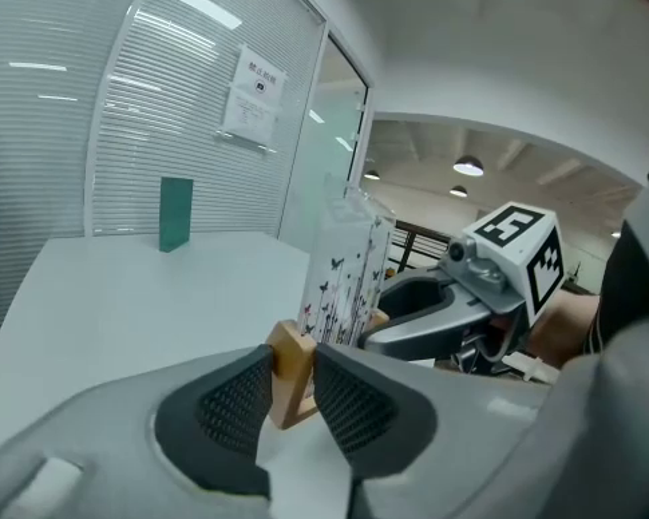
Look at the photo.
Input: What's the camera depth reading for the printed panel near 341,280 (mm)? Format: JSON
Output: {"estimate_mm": 128}
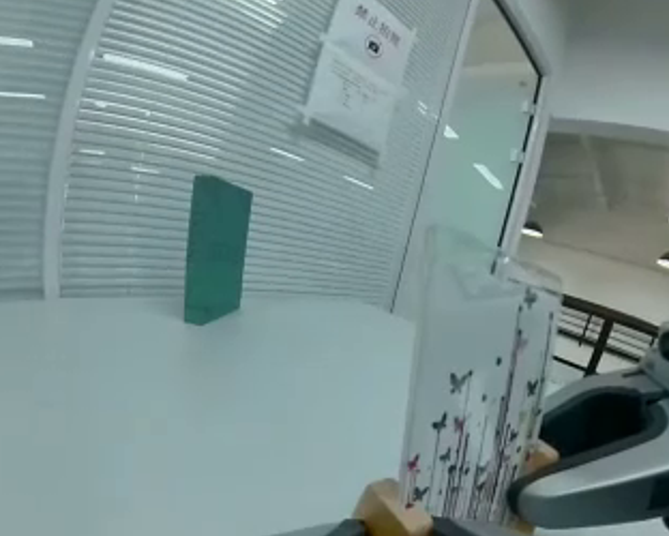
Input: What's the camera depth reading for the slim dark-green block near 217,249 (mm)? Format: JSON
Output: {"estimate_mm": 629}
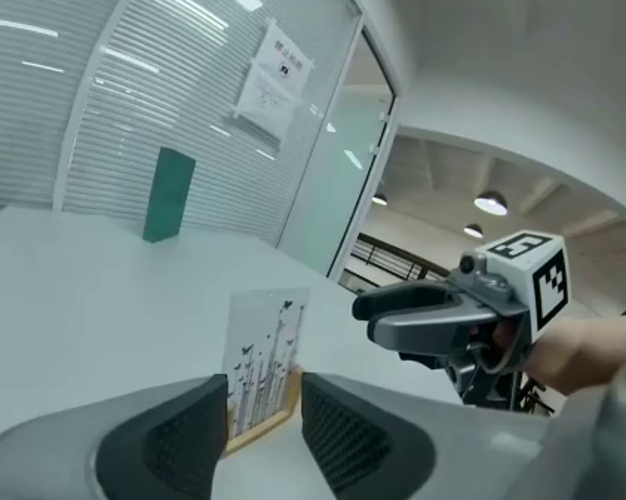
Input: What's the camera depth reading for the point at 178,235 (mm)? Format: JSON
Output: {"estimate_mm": 661}
